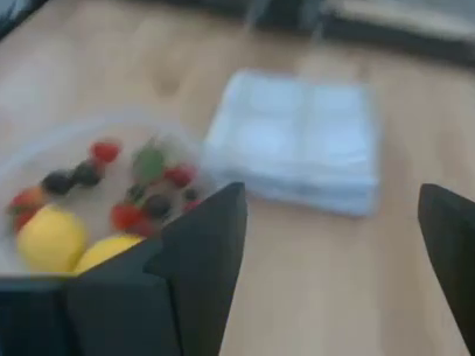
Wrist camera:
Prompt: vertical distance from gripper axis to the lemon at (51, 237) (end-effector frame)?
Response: Down 10.0 centimetres.

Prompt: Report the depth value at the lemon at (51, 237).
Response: 26.7 centimetres.

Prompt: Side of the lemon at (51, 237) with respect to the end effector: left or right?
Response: Left.

